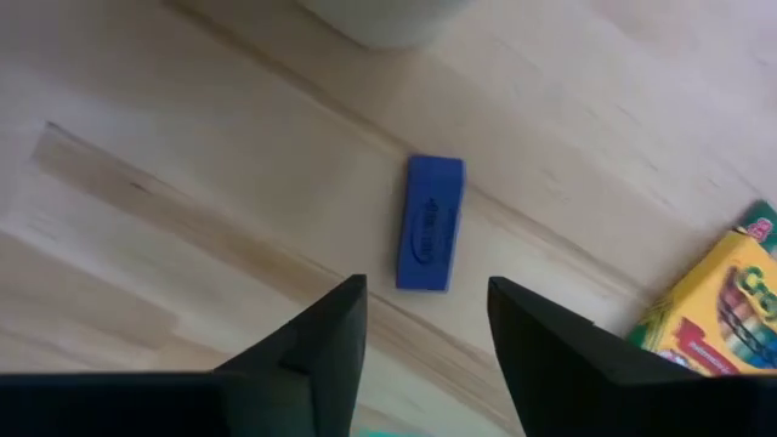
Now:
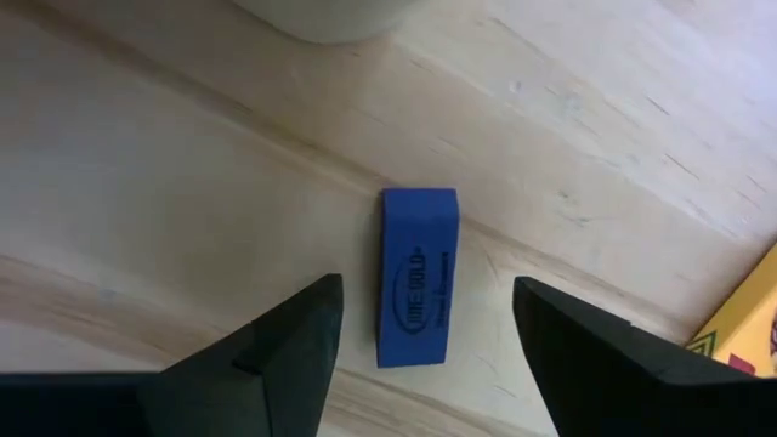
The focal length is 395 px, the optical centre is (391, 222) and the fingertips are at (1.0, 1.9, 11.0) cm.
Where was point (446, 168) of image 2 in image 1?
[458, 145]
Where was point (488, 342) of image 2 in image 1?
[482, 283]
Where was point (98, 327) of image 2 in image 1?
[196, 231]
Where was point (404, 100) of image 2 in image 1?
[431, 93]
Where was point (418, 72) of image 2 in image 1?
[443, 75]
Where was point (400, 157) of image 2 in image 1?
[424, 133]
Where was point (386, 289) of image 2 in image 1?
[407, 227]
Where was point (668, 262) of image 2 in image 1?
[634, 238]
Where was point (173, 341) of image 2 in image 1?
[242, 247]
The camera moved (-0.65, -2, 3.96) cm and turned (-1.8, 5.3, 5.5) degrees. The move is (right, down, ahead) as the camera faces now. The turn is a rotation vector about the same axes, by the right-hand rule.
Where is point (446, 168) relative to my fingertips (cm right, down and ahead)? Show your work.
Same point in image 1: (458, 145)
Lens distortion: small
With the camera's turn undone = (458, 145) rotated by (1.8, -5.3, -5.5) degrees = (413, 129)
Parallax in y = 129 − 168 = -39 px
Pixels from centre = 129 − 222 = -93 px
Depth = (focal length × move down − pixels from centre × move ahead) ÷ parallax = (395 × (-2) − (-93) × 3.96) ÷ (-39) = (-790 − (-368.28)) ÷ (-39) = -421.72 ÷ (-39) = 10.8 cm
Right of the camera = (x − centre x) × depth ÷ focal length = (446 − 391) × 10.8 ÷ 395 = 1.5 cm
Down from the camera = (y − centre y) × depth ÷ focal length = (168 − 222) × 10.8 ÷ 395 = -1.5 cm
From the fingertips = (right, down, depth) − fingertips = (1.5, -1.5, 10.8) − (1.0, 1.9, 11.0) = (0.5, -3.4, -0.2) cm
Is that point where the fingertips would close? no
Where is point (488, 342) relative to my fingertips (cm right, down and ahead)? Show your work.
Same point in image 1: (482, 283)
Lens distortion: small
With the camera's turn undone = (482, 283) rotated by (1.8, -5.3, -5.5) degrees = (449, 262)
Parallax in y = 262 − 342 = -80 px
Pixels from centre = 262 − 222 = 40 px
Depth = (focal length × move down − pixels from centre × move ahead) ÷ parallax = (395 × (-2) − 40 × 3.96) ÷ (-80) = (-790 − 158.4) ÷ (-80) = -948.4 ÷ (-80) = 11.9 cm
Right of the camera = (x − centre x) × depth ÷ focal length = (488 − 391) × 11.9 ÷ 395 = 2.9 cm
Down from the camera = (y − centre y) × depth ÷ focal length = (342 − 222) × 11.9 ÷ 395 = 3.6 cm
From the fingertips = (right, down, depth) − fingertips = (2.9, 3.6, 11.9) − (1.0, 1.9, 11.0) = (1.9, 1.7, 0.9) cm
Is that point where the fingertips would close? no
